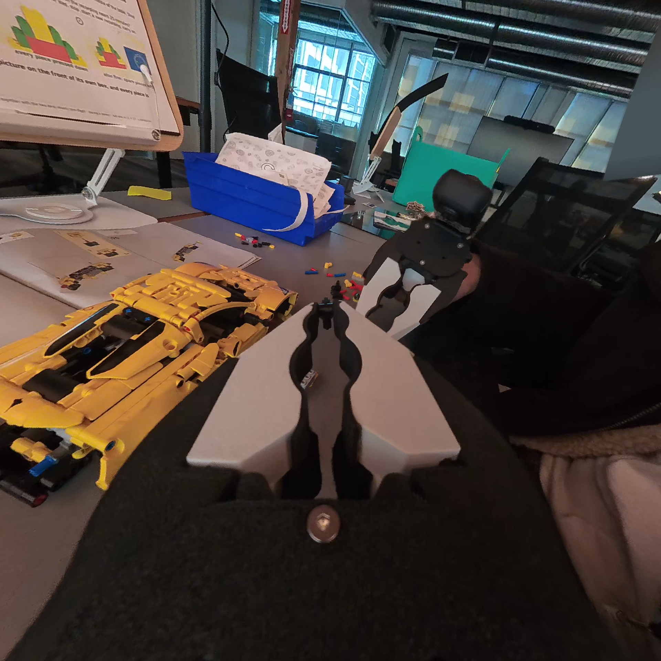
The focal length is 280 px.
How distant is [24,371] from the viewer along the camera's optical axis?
157mm

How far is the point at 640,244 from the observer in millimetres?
2512

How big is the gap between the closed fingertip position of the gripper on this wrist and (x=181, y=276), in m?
0.159

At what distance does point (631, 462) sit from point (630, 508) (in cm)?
3.5

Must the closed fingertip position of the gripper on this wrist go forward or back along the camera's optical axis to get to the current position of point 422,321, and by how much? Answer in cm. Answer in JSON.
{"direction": "forward", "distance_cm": 13.4}

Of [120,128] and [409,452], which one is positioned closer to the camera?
[409,452]

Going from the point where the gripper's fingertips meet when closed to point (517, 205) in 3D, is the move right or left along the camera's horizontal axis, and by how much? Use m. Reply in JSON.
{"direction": "right", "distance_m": 0.789}

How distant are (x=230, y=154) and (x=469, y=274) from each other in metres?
0.564

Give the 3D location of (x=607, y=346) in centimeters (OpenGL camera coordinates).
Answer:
(26.0, -1.5, -26.1)

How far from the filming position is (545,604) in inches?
1.61

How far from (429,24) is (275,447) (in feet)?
22.158

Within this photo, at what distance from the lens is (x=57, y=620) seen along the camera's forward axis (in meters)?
0.042

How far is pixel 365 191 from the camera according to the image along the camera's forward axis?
1420mm

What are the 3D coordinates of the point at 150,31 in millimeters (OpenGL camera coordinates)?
(-255, 426, -394)

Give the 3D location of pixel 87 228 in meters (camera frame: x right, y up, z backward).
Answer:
(-0.355, 0.149, -0.405)

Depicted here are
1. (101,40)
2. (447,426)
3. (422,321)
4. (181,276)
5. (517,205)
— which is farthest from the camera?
(517,205)

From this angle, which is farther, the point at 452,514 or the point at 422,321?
the point at 422,321

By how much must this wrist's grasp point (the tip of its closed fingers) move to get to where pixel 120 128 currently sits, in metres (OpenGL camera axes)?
(-0.267, 0.243, -0.200)

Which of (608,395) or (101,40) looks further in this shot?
(101,40)

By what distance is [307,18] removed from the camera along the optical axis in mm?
4812

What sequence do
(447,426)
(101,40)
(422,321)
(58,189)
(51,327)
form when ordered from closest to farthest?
(447,426) → (51,327) → (422,321) → (101,40) → (58,189)

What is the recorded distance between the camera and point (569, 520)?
0.221 metres

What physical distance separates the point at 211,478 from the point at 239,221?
602mm

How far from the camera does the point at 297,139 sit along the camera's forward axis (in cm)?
468.4

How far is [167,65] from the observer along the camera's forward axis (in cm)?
347.2

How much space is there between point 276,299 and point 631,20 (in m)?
5.840

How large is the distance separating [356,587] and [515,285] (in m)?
0.387
